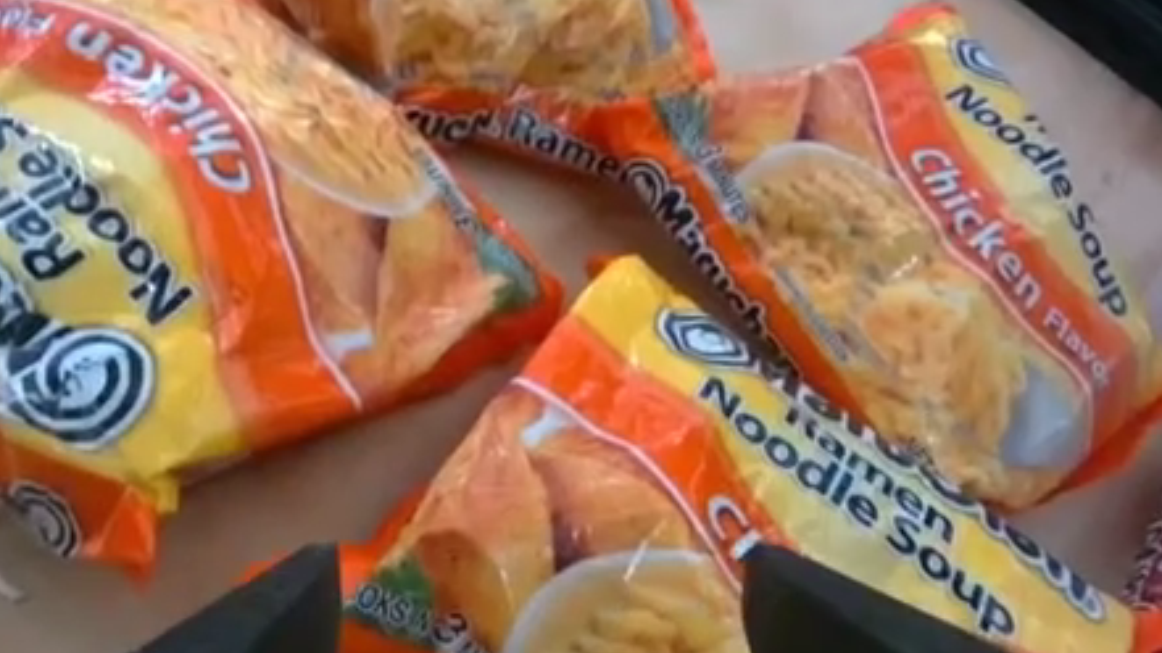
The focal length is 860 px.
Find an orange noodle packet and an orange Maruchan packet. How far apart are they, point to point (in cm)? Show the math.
Orange noodle packet: at (857, 182), depth: about 19.2 cm
Orange Maruchan packet: at (130, 240), depth: about 13.3 cm
Gap across the image: about 14.3 cm
Depth gap = 19.2 - 13.3 = 5.9 cm
Straight-line distance = sqrt(gap across the image^2 + depth gap^2) = sqrt(14.3^2 + 5.9^2) = 15.5 cm
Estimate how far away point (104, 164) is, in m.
0.137
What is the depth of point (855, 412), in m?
0.182
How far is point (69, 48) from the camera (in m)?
0.148
